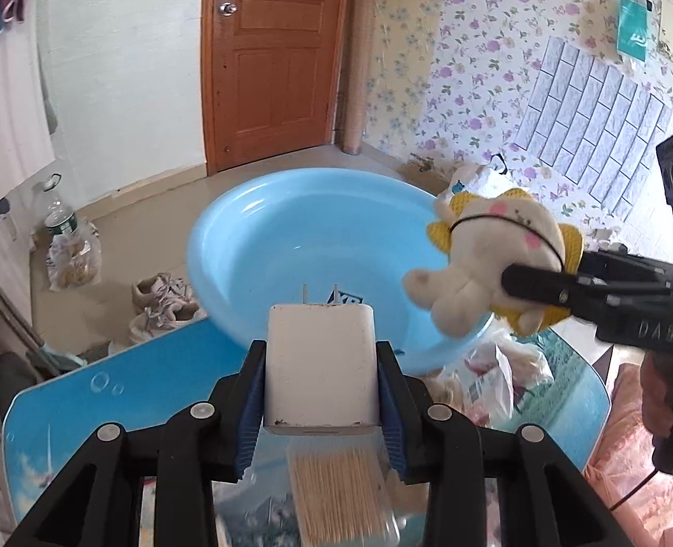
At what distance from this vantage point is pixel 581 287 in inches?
4.80

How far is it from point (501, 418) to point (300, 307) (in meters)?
0.197

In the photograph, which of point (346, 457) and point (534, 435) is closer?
point (534, 435)

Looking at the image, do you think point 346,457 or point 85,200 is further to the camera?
point 85,200

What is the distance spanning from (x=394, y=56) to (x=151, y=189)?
149.3cm

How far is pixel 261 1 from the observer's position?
1.114m

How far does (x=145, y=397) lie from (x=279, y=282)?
0.168 m

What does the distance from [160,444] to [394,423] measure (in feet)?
0.202

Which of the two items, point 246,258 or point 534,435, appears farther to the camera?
point 246,258

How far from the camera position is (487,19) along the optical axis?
103.0 centimetres

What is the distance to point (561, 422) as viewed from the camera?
0.237 m

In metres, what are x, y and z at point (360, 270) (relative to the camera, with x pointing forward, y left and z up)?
(0.341, -0.025, 0.003)

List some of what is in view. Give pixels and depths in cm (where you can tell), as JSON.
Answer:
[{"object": "light blue basin", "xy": [285, 231], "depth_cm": 33.0}, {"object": "white plug charger", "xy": [321, 367], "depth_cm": 10.3}, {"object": "blue picture-print table", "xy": [55, 419]}, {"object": "plush", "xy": [495, 252], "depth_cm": 16.1}]

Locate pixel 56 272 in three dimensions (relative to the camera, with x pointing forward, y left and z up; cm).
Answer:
(90.5, 108.6, -0.4)

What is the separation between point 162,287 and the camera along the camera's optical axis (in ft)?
2.796

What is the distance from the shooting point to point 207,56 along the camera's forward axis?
1149mm

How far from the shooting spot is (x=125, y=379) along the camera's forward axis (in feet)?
0.753

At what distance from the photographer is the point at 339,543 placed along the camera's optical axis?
0.156 metres
